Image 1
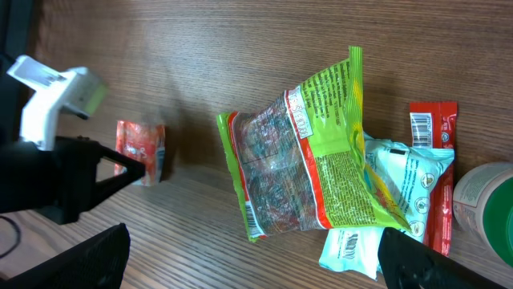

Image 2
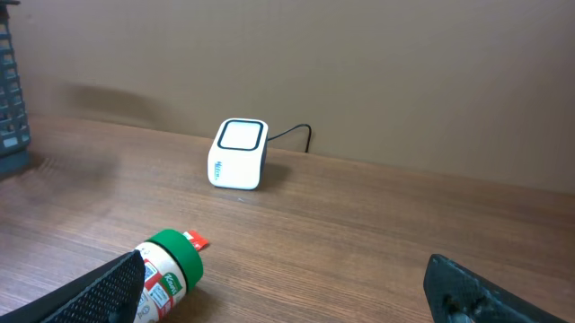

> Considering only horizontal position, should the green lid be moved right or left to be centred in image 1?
left
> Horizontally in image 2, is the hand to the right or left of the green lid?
right
